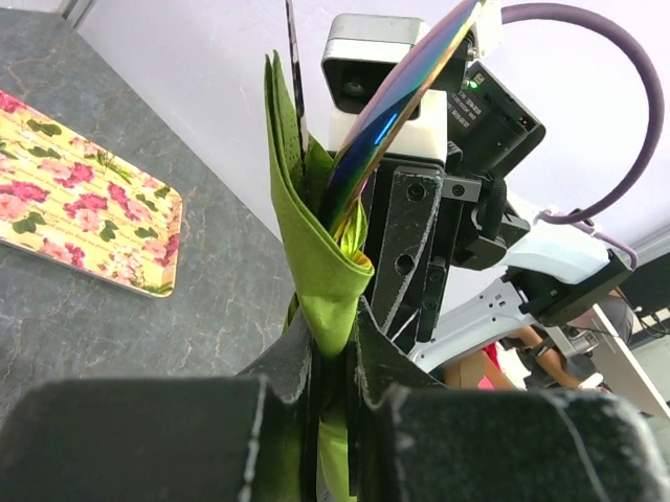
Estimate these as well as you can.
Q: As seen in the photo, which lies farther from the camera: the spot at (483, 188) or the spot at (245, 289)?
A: the spot at (245, 289)
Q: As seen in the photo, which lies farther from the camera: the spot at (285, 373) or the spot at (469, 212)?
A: the spot at (469, 212)
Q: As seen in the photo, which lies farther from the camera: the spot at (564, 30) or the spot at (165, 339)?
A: the spot at (564, 30)
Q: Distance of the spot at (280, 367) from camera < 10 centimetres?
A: yep
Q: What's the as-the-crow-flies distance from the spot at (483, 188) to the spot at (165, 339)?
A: roughly 40.2 centimetres
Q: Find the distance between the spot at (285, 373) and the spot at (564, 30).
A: roughly 77.1 centimetres
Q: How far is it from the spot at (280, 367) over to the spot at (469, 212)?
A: roughly 23.7 centimetres
